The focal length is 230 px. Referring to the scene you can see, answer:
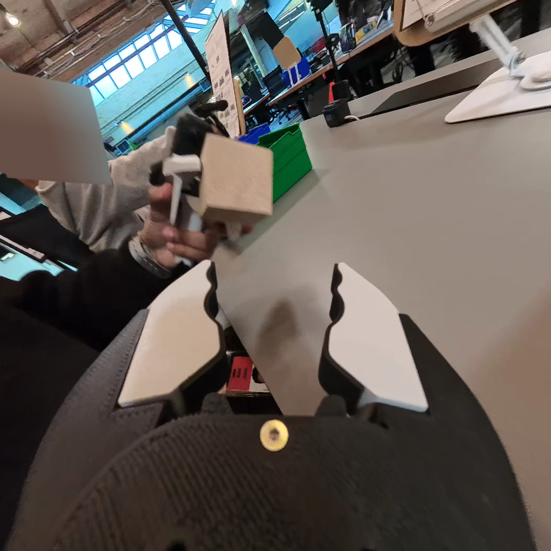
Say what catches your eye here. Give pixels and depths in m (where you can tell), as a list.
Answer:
- grey table [417,223]: 0.268 m
- blue bin [253,135]
- green bin [287,161]: 0.519 m

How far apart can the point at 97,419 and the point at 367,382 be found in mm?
70

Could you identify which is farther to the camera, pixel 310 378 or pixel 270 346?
pixel 270 346

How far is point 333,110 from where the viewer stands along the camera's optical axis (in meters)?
0.66

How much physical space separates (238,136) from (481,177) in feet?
3.74

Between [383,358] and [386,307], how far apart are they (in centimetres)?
2.7

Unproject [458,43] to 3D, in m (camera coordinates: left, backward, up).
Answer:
(-1.139, -1.437, 1.444)

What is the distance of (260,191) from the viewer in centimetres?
17.7

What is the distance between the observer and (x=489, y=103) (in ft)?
1.14

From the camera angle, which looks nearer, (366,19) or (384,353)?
(384,353)

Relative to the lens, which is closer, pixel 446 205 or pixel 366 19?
pixel 446 205

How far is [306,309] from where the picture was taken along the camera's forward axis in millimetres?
270

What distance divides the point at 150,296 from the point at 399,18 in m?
0.56

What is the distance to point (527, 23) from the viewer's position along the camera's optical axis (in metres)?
1.29

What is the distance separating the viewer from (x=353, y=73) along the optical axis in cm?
212.1

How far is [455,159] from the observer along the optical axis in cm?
31.0

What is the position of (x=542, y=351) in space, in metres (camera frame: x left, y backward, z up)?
(-0.166, -0.143, -0.047)

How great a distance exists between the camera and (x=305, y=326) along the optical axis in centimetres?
25.5
